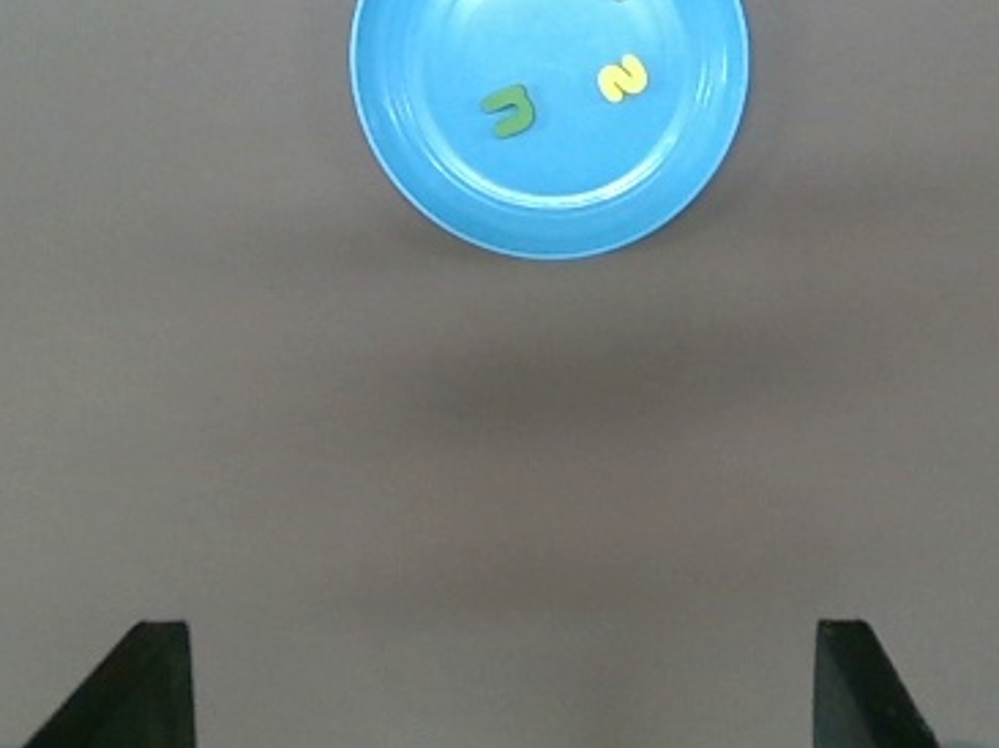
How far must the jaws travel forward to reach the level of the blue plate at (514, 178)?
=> About 15.5 inches.
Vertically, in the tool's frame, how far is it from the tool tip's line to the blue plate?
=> Up: 2.4 inches.
